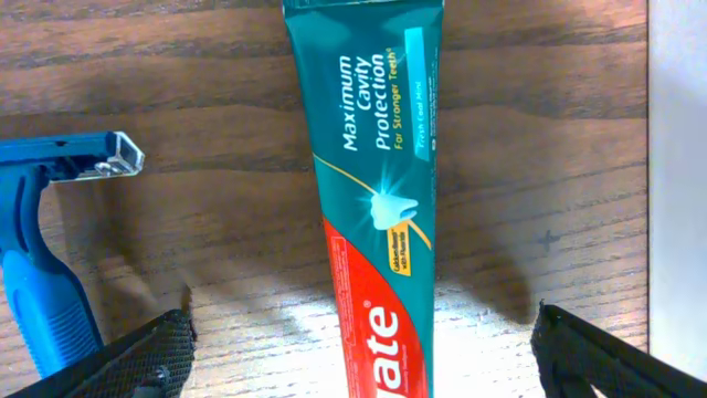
### How far is the toothpaste tube at (365, 40) beyond where the jaws currently end, along the gripper axis?
0.007 m

### Relative to the TCP, is the blue razor at (96, 155) off to the right?
no

### If I want the fingers aimed exactly at the toothpaste tube at (365, 40), how do I shift them without going forward?
right by 0.003 m, then up by 0.069 m

### Report the blue razor at (96, 155)'s offset above or below the gripper's aim line in the tool frame.
up by 0.048 m

